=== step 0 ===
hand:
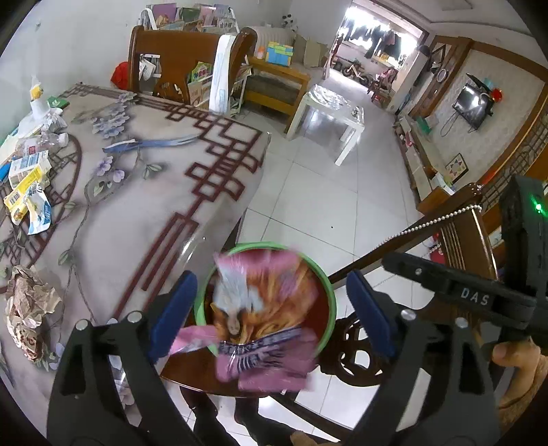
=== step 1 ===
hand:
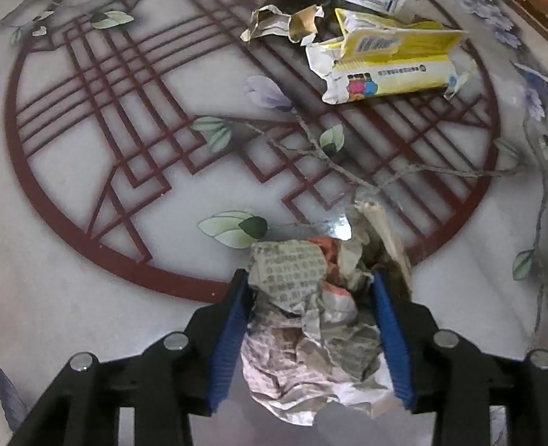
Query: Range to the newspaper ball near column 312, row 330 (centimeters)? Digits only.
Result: 10
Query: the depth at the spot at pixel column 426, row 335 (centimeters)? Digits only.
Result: 8
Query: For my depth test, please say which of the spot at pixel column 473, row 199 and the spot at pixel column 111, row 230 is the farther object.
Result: spot at pixel column 473, row 199
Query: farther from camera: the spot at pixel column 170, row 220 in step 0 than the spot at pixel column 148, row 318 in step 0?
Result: Yes
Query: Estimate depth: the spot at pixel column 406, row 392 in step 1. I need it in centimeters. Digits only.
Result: 7
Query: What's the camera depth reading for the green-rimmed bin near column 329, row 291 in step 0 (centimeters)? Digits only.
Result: 36
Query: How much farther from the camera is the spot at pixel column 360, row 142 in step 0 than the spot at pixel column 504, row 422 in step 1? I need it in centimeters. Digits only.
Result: 206
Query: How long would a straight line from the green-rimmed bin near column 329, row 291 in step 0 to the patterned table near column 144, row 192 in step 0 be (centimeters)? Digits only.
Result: 37
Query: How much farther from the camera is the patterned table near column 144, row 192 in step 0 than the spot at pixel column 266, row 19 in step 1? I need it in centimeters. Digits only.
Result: 9
